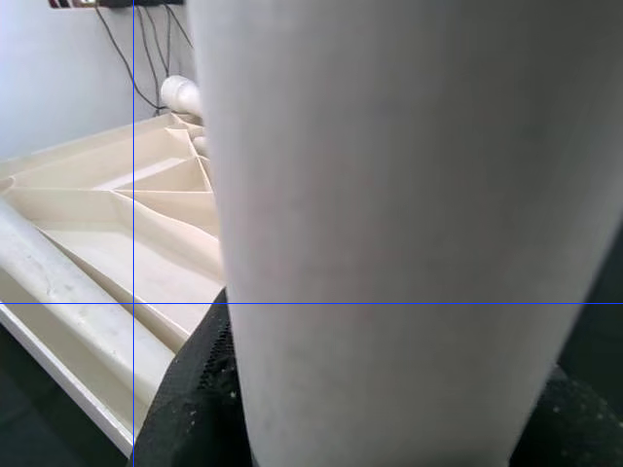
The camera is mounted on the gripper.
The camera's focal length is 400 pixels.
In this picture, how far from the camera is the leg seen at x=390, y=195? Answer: 1.6 in
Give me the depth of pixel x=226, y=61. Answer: 1.7 in
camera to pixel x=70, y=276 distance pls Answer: 9.5 in
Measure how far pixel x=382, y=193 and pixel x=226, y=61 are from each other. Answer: 0.9 in
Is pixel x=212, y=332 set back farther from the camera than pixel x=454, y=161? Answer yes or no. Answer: Yes
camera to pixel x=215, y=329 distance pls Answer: 2.7 in
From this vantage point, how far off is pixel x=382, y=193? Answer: 1.6 in
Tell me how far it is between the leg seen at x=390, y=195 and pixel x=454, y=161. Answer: 0.3 in
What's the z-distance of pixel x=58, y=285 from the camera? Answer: 9.2 in
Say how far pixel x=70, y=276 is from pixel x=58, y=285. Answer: 0.4 in
